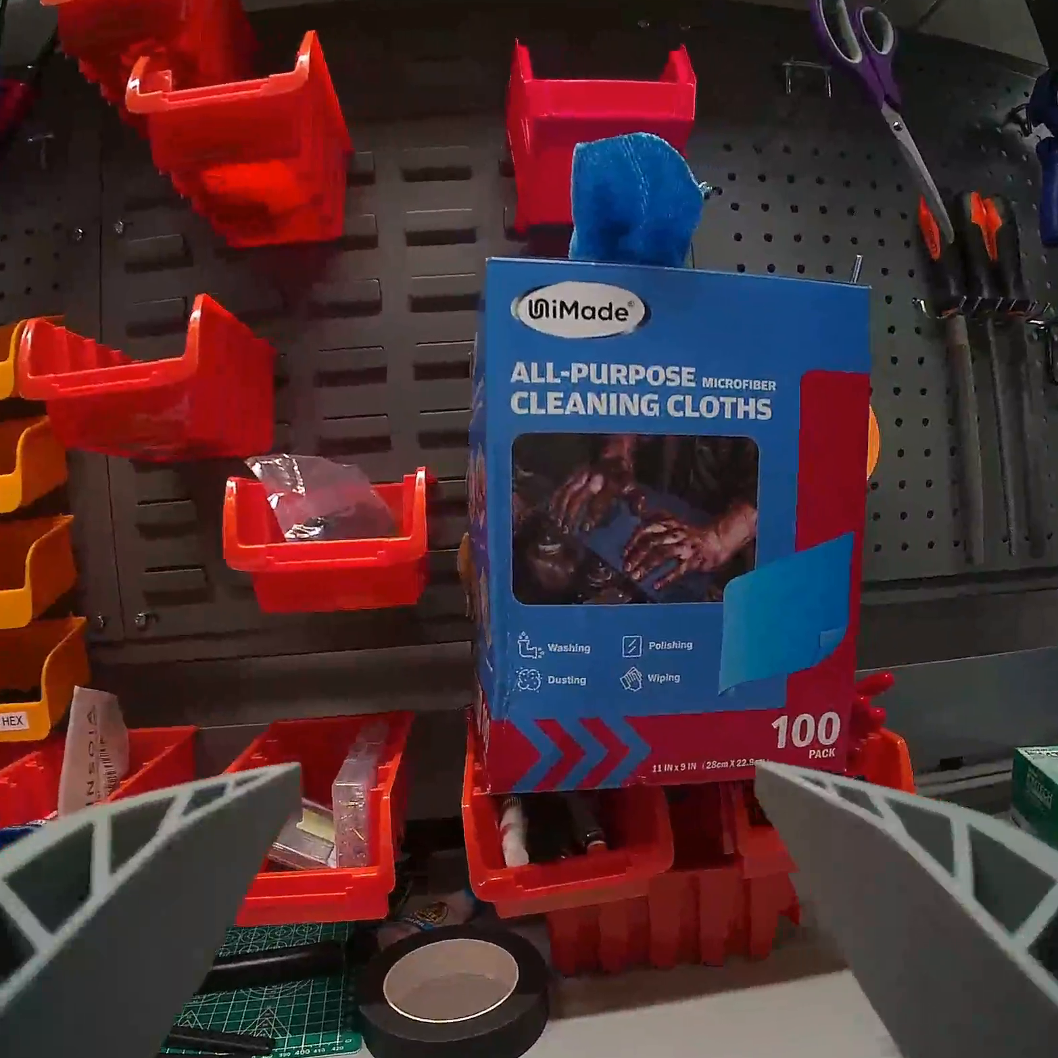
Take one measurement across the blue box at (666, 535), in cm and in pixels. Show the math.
Actual size ≈ 23.2 cm
Edges: (663, 781), (671, 269)
Size in the image = √((671 - 663)² + (781 - 269)²) = 512 px
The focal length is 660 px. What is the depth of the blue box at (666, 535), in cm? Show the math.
Distance = focal length · actual size / size in the image = 660 · 23.2 / 512 = 29.9 cm
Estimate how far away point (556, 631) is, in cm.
29.2
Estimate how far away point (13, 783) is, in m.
0.365
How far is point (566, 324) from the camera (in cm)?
27.3
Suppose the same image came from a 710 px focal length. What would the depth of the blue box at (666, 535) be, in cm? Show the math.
Distance = focal length · actual size / size in the image = 710 · 23.2 / 512 = 32.2 cm
